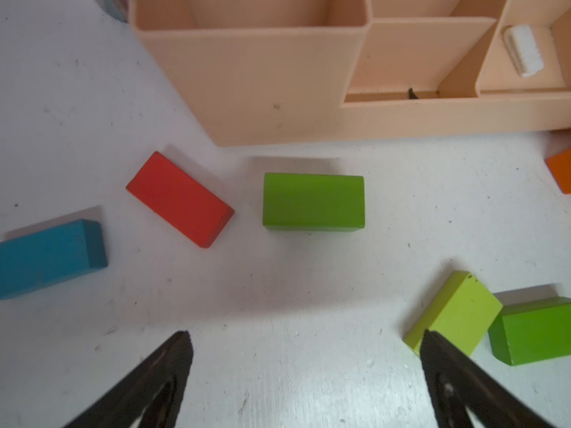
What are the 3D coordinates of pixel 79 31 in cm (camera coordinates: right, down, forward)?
(-15.2, -12.7, 18.9)

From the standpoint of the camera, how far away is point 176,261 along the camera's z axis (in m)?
0.16

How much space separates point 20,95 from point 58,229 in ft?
0.34

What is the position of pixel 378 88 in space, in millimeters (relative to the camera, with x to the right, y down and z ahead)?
(63, -79, 155)

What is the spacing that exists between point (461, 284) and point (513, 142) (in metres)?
0.12

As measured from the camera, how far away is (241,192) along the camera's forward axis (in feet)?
0.56

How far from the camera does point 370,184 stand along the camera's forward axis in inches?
6.66

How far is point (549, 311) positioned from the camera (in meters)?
0.14

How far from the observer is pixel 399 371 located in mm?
151

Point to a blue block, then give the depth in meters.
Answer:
(38, 258), 0.152 meters

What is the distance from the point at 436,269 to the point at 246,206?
0.454 ft

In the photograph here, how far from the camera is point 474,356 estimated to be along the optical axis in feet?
0.50

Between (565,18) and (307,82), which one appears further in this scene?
(565,18)

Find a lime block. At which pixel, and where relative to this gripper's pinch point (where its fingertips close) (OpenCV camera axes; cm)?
[456,311], offset (9.9, 0.8, 4.7)

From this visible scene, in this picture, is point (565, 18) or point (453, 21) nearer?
point (453, 21)

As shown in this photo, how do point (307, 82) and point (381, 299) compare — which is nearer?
point (307, 82)

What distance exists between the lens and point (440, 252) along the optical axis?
0.16 m

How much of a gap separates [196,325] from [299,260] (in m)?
0.08

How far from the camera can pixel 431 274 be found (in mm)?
159
